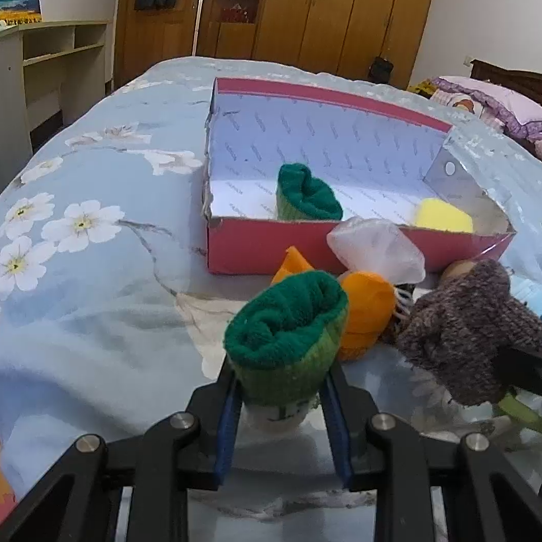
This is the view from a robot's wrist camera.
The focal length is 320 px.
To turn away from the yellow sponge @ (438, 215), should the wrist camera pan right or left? left
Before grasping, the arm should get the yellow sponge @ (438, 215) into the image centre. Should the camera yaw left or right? right
